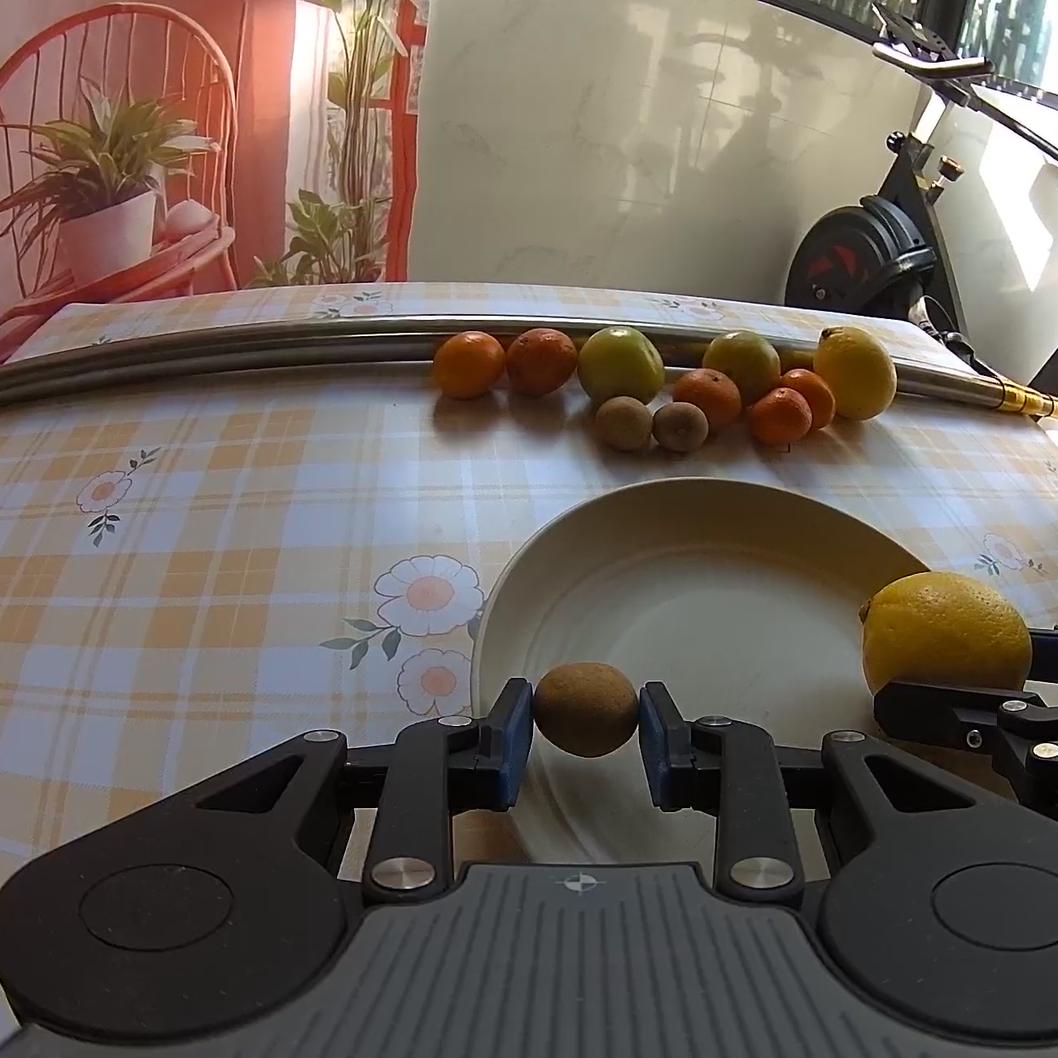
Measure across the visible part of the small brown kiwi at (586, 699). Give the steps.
Physical size ≈ 2.4 cm
Edges: (586, 662), (586, 758)
Size in pixels = 758 − 662 = 96 px
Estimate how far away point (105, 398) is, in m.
0.275
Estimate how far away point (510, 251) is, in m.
1.313
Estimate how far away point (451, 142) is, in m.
1.093
